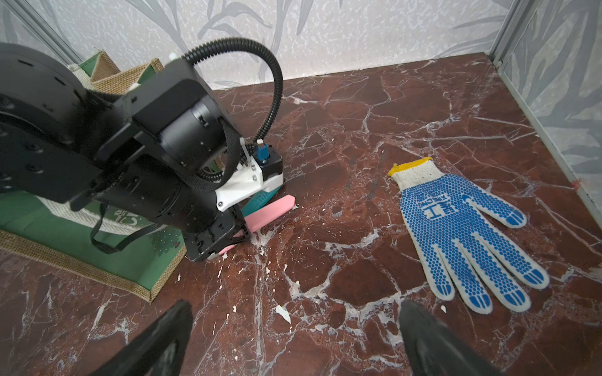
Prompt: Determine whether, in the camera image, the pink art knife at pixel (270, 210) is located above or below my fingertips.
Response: above

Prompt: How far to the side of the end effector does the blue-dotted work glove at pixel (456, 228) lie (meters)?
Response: 0.23 meters right

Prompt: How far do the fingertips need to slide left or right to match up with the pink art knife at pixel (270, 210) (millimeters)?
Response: 41 millimeters left

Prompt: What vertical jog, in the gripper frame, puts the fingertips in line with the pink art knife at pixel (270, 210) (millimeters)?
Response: 98 millimeters down

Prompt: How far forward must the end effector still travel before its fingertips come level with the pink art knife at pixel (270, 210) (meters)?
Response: 0.24 meters

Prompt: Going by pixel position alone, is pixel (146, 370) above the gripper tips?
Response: no

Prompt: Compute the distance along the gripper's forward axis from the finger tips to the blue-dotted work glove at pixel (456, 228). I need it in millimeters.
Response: 186 millimeters

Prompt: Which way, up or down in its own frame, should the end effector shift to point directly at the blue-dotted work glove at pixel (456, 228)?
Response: down

